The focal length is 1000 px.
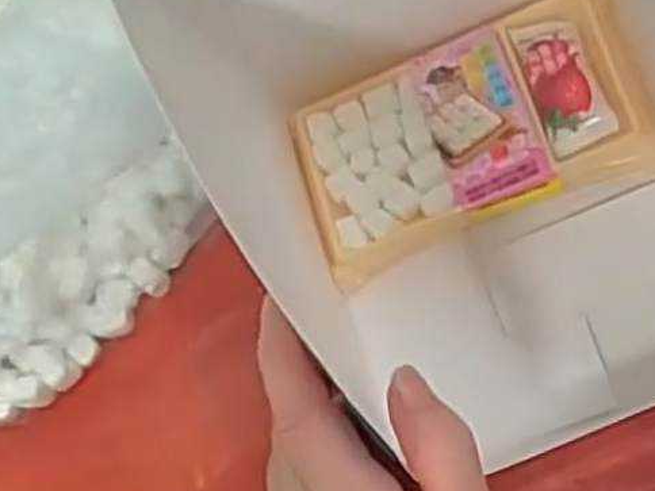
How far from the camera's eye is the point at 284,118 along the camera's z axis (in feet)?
1.392

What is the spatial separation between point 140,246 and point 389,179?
10.8 cm

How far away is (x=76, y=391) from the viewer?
1.383 feet

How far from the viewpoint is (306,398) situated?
30.2cm

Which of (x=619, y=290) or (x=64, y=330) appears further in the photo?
(x=64, y=330)

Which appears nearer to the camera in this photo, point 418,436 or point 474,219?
point 418,436

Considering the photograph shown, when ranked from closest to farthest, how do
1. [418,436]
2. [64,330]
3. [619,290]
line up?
1. [418,436]
2. [619,290]
3. [64,330]

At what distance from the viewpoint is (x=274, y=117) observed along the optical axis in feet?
1.352

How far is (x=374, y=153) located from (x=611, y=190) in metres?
0.095

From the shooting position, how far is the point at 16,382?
41.4 cm

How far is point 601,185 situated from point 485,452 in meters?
0.112

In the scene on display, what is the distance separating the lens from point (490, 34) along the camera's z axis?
0.392 m

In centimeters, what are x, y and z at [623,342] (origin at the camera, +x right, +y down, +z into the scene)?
(11.3, 3.7, 37.1)

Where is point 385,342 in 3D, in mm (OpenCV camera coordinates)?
(23, 39, 399)

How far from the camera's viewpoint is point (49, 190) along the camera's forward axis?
42.3 cm

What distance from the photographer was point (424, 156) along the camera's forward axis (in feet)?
1.292

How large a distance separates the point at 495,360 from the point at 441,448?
0.295 feet

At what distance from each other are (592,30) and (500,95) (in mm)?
43

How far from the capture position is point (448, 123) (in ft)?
1.274

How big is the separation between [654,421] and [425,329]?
9.7cm

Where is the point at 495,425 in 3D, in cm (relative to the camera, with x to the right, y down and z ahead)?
(6.5, 7.0, 37.9)

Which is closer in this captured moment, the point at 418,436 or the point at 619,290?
the point at 418,436

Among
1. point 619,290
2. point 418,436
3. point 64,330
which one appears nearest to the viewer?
point 418,436
